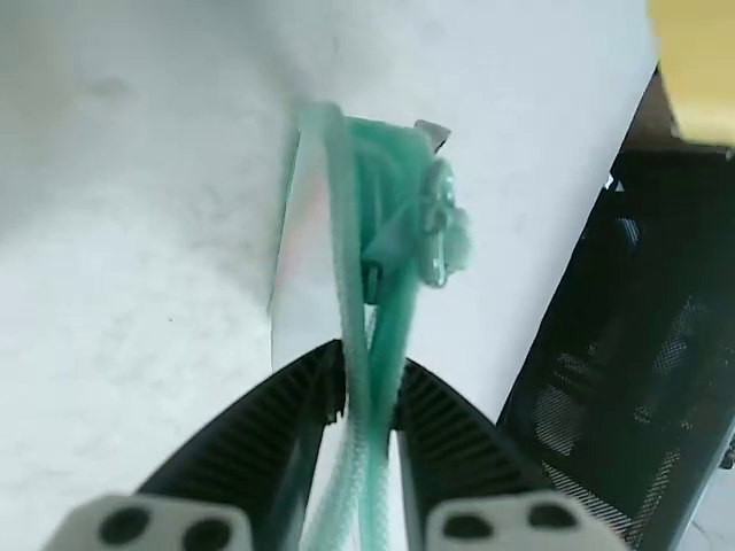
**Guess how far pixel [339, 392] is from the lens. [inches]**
around 5.1 inches

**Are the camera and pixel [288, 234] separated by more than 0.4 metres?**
no

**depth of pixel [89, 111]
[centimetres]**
around 20.2 centimetres

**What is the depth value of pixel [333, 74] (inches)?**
around 10.1 inches

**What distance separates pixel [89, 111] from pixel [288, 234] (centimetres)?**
around 10.0 centimetres

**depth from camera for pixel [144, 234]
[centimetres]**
around 23.1 centimetres

